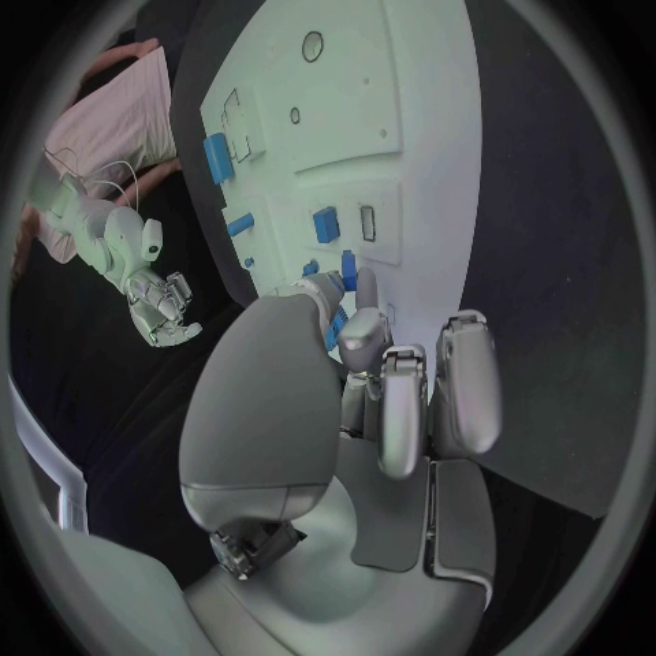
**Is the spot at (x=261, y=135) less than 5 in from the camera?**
no

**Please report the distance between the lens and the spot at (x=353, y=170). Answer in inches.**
5.0 in

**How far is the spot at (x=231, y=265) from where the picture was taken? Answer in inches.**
17.4 in

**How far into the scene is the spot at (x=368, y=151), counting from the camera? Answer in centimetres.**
10.6 cm

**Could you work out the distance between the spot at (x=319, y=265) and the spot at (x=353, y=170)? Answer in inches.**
4.1 in

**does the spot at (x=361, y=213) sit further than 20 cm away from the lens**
no

